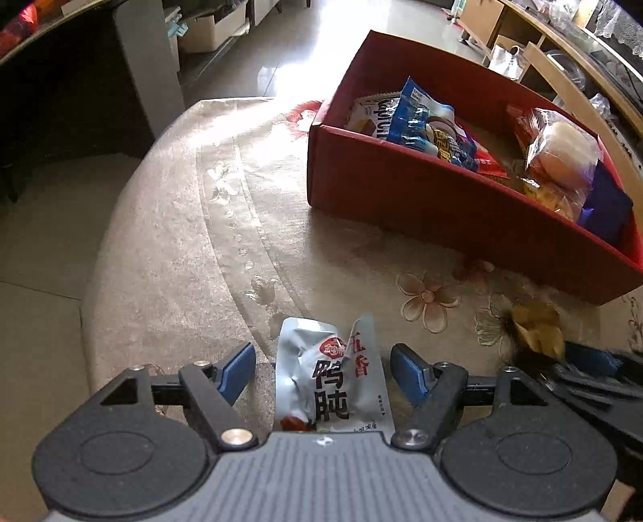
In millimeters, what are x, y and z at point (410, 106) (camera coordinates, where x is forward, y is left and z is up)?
(175, -58, 118)

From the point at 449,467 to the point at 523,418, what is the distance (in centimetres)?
2.8

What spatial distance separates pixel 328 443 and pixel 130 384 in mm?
64

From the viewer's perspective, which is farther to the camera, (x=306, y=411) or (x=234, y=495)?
(x=306, y=411)

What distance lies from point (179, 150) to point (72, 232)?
0.348 meters

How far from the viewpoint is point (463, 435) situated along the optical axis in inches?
2.27

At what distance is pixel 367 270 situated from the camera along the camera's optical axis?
17.7 centimetres

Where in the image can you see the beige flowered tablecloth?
(181, 240)

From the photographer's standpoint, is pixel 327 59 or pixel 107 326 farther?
pixel 327 59

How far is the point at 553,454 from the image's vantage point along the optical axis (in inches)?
1.72

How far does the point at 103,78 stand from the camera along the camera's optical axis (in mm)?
248

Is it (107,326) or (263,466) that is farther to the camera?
(107,326)

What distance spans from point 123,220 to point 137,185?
0.105 ft

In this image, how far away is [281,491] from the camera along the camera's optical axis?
0.145 ft

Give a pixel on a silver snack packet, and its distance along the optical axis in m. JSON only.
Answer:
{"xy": [321, 373], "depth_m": 0.127}

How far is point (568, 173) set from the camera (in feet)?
0.581

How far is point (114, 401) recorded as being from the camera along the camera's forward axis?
0.225 ft

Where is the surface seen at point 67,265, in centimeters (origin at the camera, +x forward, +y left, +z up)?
(36.0, 42.0, 2.4)

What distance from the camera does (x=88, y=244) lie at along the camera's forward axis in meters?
0.369
